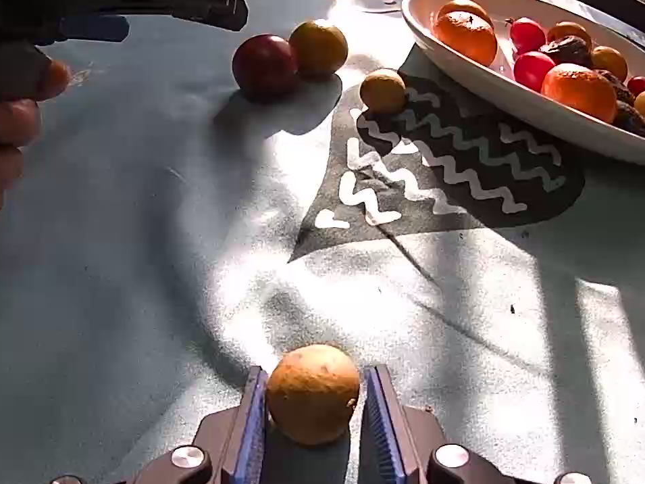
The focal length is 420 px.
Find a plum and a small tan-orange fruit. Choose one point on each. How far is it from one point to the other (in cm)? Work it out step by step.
Plum: at (264, 66), depth ≈ 21.0 cm
Small tan-orange fruit: at (313, 402), depth ≈ 10.5 cm
Offset across the image ≈ 15.2 cm
Depth offset = 21.0 - 10.5 = 10.5 cm
Distance = sqrt(offset across the image^2 + depth offset^2) = sqrt(15.2^2 + 10.5^2) = 18.5 cm
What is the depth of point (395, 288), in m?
0.152
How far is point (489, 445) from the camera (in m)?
0.115
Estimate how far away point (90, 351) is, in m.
0.133
